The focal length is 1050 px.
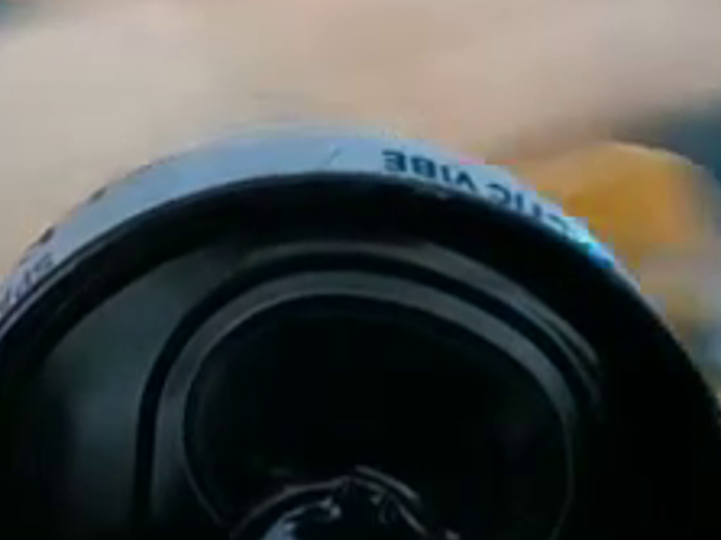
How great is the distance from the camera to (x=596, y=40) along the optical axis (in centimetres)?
52.7

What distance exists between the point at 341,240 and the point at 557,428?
2.0 centimetres

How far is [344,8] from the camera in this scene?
0.426 metres

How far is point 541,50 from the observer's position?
0.502 meters

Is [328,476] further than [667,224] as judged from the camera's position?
No

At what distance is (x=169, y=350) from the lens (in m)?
0.070

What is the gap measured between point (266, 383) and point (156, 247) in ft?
0.039

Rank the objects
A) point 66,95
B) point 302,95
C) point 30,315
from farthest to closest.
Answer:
1. point 302,95
2. point 66,95
3. point 30,315

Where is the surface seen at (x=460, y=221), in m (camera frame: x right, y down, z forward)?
(0.006, -0.003, 0.072)

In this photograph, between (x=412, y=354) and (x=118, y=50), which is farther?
(x=118, y=50)

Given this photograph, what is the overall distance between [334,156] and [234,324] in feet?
0.044

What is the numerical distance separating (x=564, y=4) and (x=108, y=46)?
9.54 inches

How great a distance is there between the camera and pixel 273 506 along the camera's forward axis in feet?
0.234

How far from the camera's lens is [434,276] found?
0.237 feet

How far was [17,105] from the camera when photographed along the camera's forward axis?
1.106 ft

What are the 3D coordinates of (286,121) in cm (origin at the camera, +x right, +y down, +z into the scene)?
(-3.0, -5.8, 40.9)

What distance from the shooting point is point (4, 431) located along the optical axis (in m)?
0.069

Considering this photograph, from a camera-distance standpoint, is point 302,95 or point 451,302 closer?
point 451,302

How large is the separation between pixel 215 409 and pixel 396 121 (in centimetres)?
38.1

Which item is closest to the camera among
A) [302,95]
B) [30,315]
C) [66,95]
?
[30,315]

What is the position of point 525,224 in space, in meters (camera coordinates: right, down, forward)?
(0.011, -0.003, 0.073)

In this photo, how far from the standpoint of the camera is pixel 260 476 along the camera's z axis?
0.071 meters

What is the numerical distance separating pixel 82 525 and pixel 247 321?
18 millimetres
